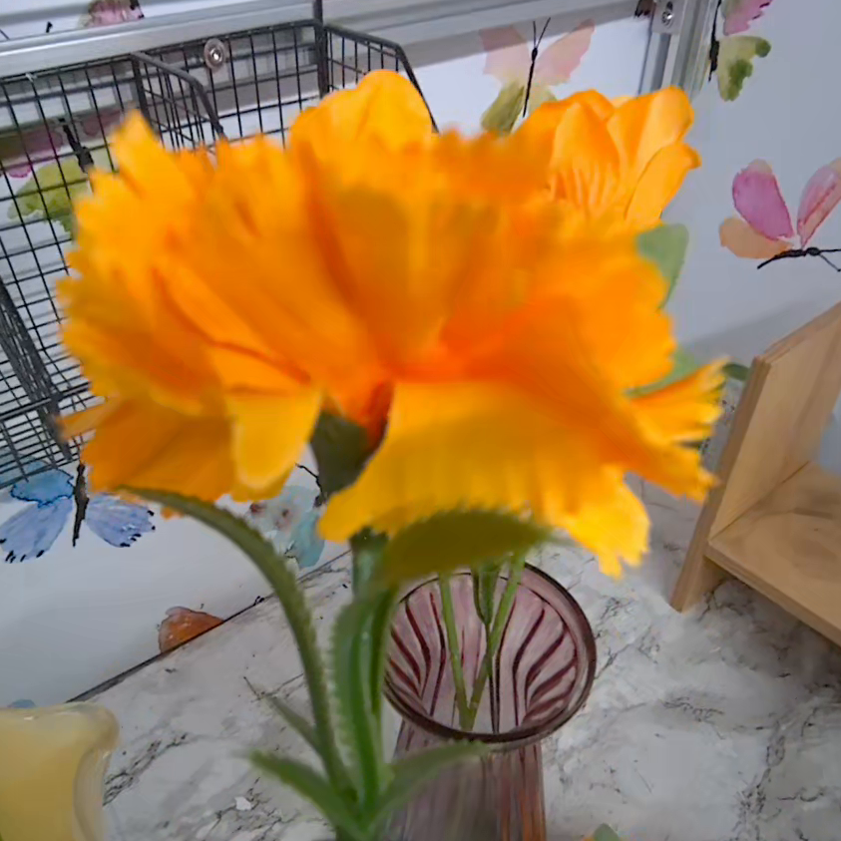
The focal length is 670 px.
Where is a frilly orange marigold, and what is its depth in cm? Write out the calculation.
Position in the image: (381, 300)
Edges: (59, 296), (673, 333)
Size in the image = √((673 - 59)² + (333 - 296)²) = 615 px
Physical size ≈ 6.3 cm
Distance from the camera = focal length · physical size / size in the image = 670 · 6.3 / 615 = 6.9 cm
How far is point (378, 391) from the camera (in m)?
0.070
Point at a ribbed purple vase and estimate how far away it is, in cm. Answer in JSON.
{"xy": [499, 819], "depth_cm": 33.4}
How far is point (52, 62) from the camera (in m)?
0.328
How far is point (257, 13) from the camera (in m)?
0.377
